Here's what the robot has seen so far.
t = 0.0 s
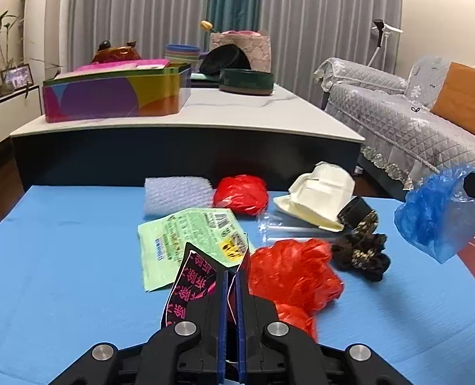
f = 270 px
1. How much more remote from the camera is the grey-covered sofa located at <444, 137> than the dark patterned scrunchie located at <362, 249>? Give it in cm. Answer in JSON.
{"answer_cm": 42.3}
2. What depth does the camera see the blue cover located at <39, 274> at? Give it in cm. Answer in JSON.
{"answer_cm": 21.5}
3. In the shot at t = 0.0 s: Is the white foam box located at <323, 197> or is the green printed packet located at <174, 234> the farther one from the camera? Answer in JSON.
{"answer": "white foam box"}
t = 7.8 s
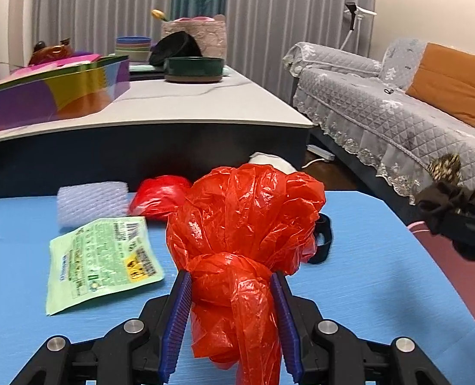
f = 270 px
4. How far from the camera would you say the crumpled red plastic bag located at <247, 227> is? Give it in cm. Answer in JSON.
{"answer_cm": 12.3}
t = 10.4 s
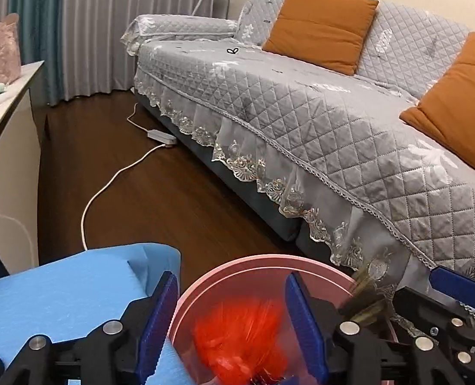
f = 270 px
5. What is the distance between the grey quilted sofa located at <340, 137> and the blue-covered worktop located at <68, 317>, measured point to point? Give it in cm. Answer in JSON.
{"answer_cm": 46.2}
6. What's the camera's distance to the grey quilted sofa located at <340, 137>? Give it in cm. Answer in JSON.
{"answer_cm": 43.6}
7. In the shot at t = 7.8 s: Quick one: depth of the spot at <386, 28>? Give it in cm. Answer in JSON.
{"answer_cm": 166.2}
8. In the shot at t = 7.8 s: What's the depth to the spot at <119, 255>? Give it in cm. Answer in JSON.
{"answer_cm": 23.2}
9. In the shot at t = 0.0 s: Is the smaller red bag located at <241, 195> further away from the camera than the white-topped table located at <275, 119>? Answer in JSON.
{"answer": false}
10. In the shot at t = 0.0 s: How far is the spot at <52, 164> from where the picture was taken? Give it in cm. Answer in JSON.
{"answer_cm": 35.4}
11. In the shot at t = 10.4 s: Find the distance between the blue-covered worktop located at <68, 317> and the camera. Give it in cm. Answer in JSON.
{"answer_cm": 16.9}
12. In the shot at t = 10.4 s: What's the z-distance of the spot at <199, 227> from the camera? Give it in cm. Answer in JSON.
{"answer_cm": 72.9}
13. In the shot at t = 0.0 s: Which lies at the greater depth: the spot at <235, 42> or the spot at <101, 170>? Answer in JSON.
{"answer": "spot at <235, 42>"}
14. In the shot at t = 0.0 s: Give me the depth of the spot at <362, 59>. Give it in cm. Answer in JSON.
{"answer_cm": 199.8}
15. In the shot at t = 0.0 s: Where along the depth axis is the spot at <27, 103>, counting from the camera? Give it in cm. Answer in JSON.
{"answer_cm": 122.5}
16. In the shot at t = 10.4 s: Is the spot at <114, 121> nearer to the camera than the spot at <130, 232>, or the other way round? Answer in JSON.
{"answer": "spot at <130, 232>"}
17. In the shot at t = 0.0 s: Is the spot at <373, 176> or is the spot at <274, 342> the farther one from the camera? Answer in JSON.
{"answer": "spot at <373, 176>"}
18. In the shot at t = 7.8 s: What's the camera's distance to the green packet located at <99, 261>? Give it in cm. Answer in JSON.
{"answer_cm": 21.5}
